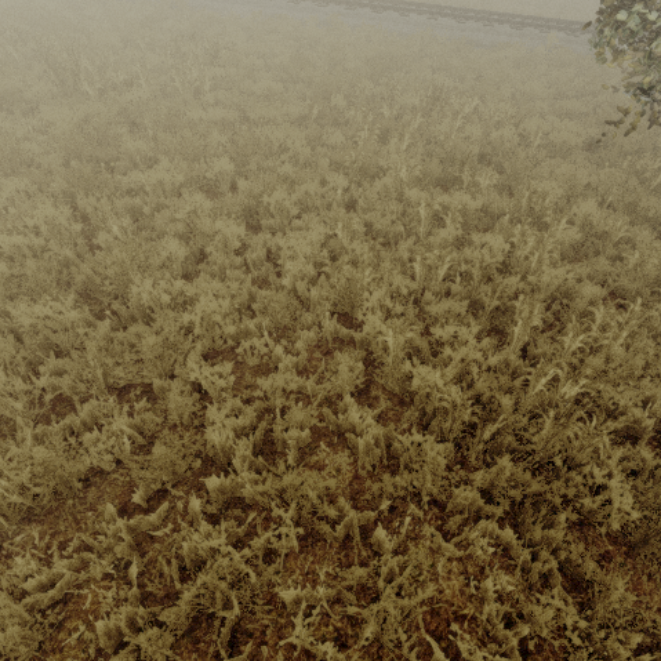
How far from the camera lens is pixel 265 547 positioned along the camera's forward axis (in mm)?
3594

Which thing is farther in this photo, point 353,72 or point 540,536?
point 353,72

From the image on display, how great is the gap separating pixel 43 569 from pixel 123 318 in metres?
2.61

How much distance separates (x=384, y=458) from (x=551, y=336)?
2.65 metres

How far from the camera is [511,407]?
12.9 ft

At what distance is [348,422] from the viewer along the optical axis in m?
4.30

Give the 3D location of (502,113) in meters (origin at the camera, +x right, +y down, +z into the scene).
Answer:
(3.93, -4.93, 9.57)

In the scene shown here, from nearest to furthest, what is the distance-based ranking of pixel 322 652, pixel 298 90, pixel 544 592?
pixel 322 652, pixel 544 592, pixel 298 90

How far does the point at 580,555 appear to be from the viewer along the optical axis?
11.7ft

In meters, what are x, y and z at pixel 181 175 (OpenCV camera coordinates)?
(-2.24, -2.37, 6.95)

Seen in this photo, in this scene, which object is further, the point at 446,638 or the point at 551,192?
the point at 551,192

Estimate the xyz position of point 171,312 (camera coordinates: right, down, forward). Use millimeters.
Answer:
(-1737, -210, 5119)

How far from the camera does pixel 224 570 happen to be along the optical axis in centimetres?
319

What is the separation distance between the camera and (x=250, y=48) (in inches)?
496

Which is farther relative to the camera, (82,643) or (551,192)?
(551,192)

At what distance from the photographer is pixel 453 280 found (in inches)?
238

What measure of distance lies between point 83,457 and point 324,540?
2126 mm

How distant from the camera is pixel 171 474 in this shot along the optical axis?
3978 millimetres

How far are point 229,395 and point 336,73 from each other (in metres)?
10.0

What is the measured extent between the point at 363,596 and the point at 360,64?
13504 millimetres

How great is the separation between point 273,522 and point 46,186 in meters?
6.25

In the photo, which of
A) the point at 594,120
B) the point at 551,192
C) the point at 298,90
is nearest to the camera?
the point at 551,192

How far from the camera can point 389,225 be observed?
6548mm
